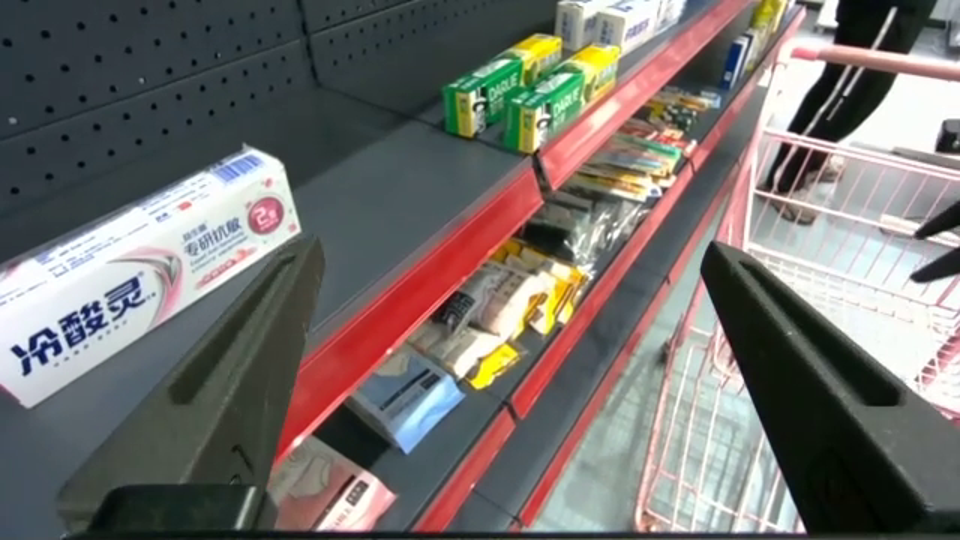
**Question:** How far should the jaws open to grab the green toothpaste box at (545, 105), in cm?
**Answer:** 5.0 centimetres

